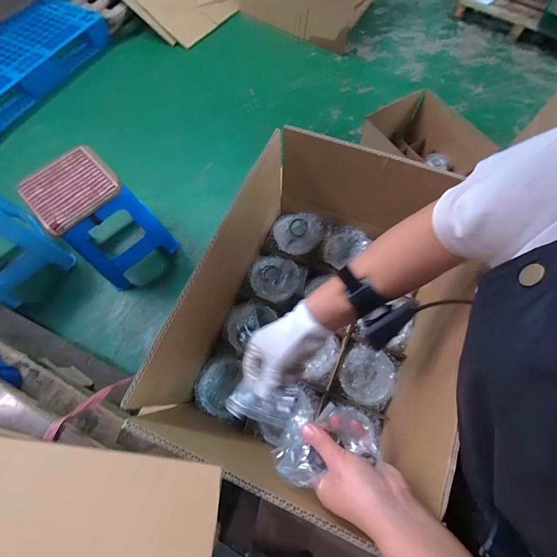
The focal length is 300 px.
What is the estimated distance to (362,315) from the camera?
0.369m

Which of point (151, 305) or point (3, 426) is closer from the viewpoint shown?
point (3, 426)

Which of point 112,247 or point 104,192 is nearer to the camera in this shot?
point 104,192

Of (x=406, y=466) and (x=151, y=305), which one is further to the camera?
(x=151, y=305)

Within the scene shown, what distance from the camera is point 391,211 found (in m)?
0.551

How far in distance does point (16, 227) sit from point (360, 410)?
1.472 metres

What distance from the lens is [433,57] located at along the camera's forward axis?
1833 mm

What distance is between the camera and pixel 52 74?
1.782 m

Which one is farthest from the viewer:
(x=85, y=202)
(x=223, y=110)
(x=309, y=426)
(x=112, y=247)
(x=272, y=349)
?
(x=223, y=110)

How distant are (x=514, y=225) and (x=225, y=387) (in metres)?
0.480

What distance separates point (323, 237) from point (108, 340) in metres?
1.082

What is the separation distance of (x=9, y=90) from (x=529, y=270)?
95.30 inches

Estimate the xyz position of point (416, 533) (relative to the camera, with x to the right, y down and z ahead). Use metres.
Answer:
(0.117, 0.217, 0.253)

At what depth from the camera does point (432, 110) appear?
4.428 feet

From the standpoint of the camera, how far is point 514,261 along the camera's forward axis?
20.6cm

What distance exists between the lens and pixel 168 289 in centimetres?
140.7

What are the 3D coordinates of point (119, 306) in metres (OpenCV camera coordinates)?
(-0.707, 0.126, 1.320)

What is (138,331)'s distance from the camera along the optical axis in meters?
1.291

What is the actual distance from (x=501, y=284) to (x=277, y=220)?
0.479 metres

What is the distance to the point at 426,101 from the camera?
52.36 inches

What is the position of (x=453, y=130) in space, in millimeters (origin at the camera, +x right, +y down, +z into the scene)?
(794, -674, 1348)

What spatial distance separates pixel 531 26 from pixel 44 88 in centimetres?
297.4

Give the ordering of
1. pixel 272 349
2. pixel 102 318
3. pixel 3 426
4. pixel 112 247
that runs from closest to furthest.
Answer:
pixel 272 349
pixel 3 426
pixel 102 318
pixel 112 247
